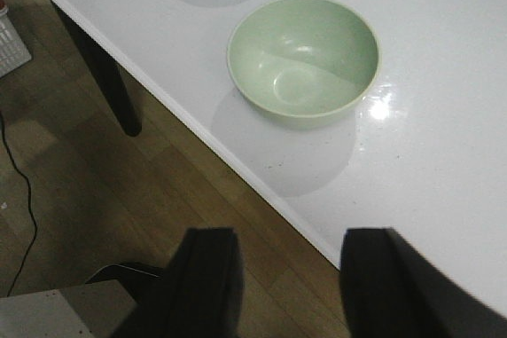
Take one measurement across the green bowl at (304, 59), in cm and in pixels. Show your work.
Actual size ≈ 12.0 cm
Edges: (256, 105), (350, 10)
Size in the image = sqrt((350 - 256)^2 + (105 - 10)^2) = 134 px
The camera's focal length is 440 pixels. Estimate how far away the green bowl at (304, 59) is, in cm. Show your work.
Depth = focal length * actual size / size in the image = 440 * 12.0 / 134 = 39.4 cm
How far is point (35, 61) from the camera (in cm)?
135.1
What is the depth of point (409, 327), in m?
0.077
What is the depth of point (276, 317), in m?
1.011
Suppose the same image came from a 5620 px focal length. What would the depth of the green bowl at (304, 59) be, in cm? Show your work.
Depth = focal length * actual size / size in the image = 5620 * 12.0 / 134 = 503.3 cm
